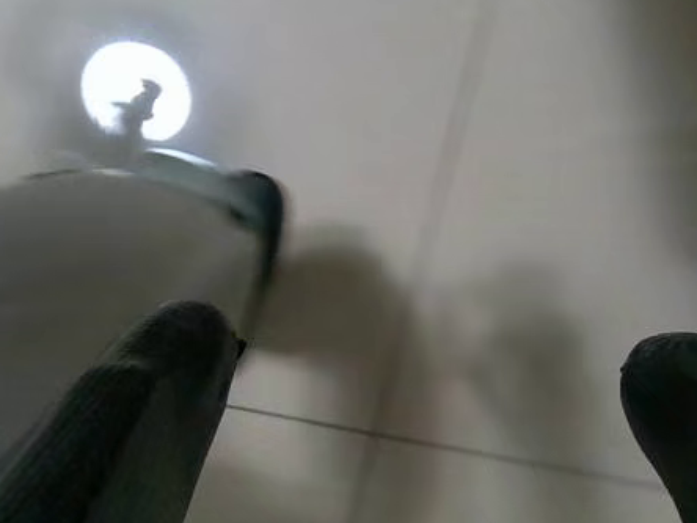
the spot at pixel column 430, row 110 distance from lens (centimeters) = 58.5
camera-to-spot at pixel column 360, row 468 distance (centimeters) = 62.3
the spot at pixel column 416, row 325 camera distance (centimeters) = 60.6
